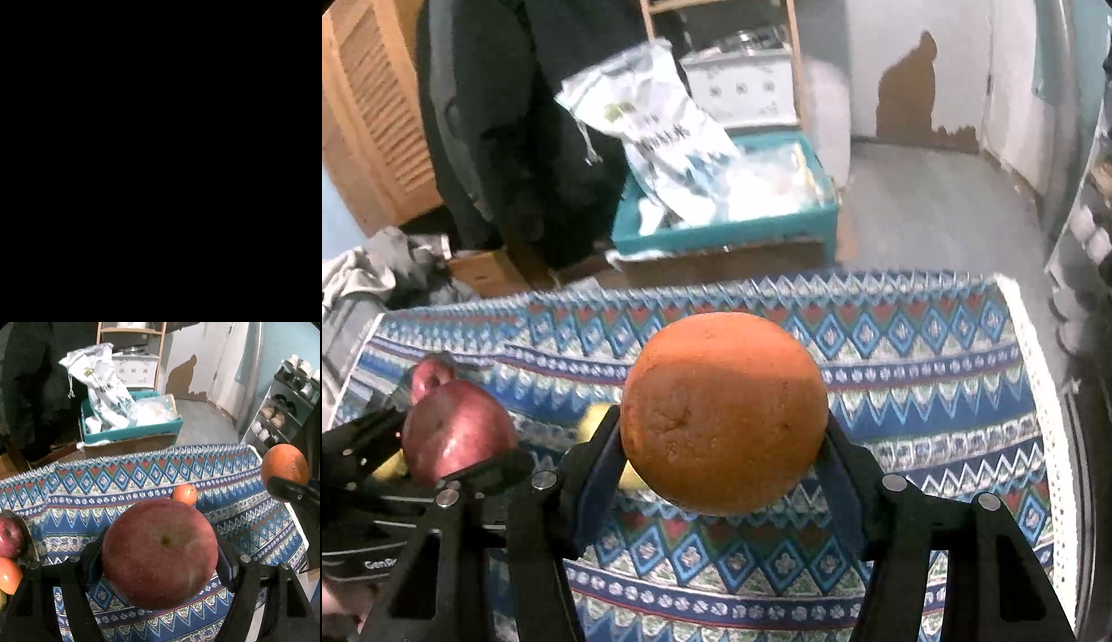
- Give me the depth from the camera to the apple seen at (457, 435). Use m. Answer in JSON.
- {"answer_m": 0.126}
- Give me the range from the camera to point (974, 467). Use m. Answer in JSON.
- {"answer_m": 0.210}
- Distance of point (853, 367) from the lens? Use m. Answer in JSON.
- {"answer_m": 0.303}
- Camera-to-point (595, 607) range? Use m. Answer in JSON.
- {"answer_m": 0.194}
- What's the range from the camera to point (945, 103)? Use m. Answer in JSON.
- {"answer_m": 1.086}
